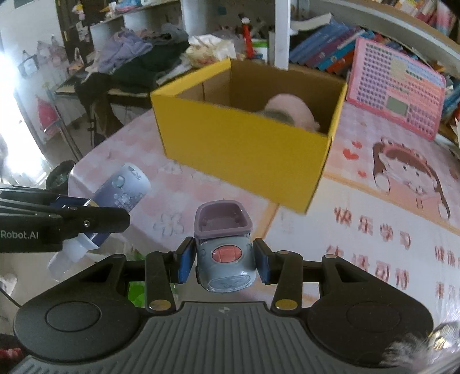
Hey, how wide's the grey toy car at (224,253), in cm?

3.2

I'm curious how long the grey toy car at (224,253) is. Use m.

0.058

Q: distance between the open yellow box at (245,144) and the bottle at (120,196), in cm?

14.5

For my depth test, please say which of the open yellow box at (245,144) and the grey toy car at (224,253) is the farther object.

open yellow box

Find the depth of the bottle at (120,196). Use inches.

6.2

